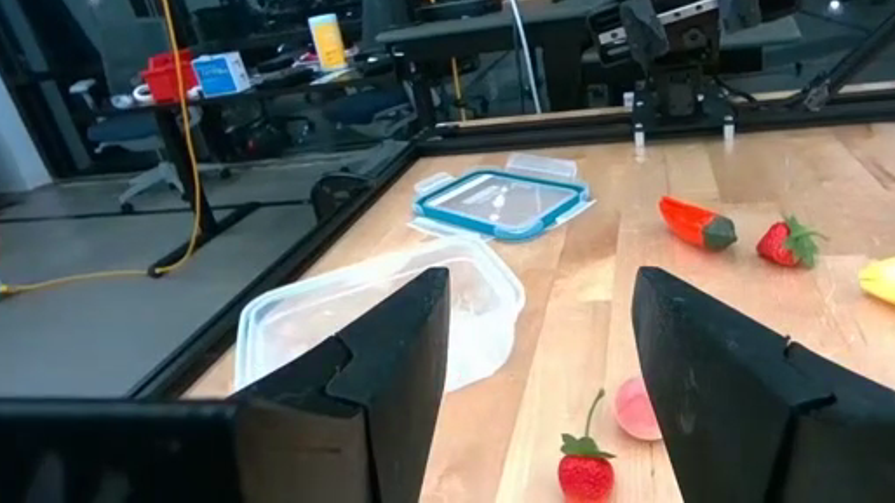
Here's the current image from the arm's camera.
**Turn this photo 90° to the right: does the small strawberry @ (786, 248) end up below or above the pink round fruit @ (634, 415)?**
Below.

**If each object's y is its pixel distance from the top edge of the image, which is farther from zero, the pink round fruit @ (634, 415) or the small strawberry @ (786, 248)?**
The pink round fruit.

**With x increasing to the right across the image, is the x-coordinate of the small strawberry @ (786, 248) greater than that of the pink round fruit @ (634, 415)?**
Yes.

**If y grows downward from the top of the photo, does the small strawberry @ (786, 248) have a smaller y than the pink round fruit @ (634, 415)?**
Yes.

